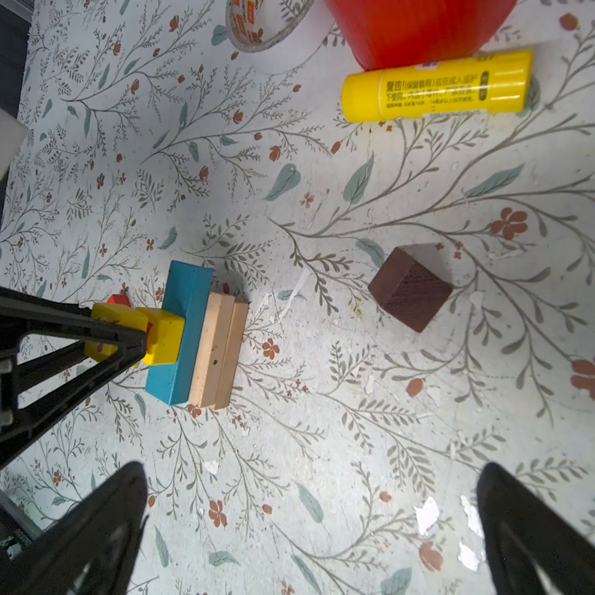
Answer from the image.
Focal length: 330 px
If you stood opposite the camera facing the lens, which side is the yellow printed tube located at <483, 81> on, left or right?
left
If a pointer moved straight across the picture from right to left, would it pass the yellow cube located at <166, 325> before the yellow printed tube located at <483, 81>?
no
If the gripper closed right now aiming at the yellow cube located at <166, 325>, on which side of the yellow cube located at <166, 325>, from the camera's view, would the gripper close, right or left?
right
